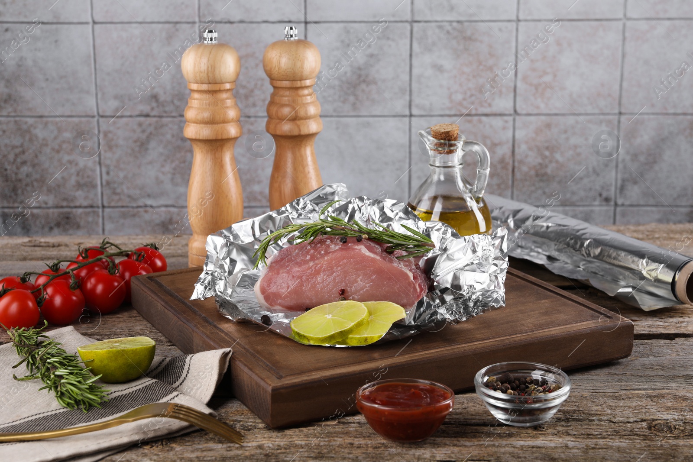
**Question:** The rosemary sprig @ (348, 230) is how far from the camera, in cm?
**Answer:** 88.2 centimetres

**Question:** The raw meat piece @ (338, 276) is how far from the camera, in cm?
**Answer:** 84.6 centimetres

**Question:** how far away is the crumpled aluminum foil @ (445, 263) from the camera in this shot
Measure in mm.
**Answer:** 874 millimetres

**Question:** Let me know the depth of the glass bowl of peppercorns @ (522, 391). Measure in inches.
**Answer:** 29.1 inches

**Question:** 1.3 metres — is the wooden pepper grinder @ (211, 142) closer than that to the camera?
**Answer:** yes

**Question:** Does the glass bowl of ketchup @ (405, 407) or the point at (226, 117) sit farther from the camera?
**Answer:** the point at (226, 117)

